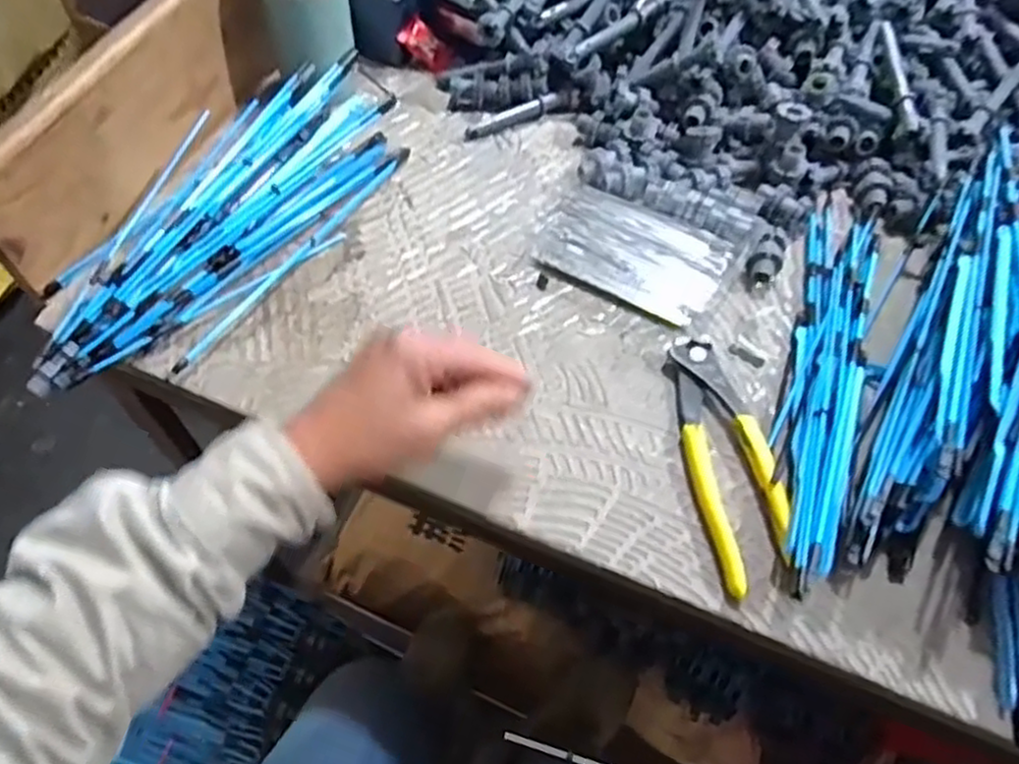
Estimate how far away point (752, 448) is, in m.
0.404
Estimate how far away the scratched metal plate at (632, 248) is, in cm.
49.8
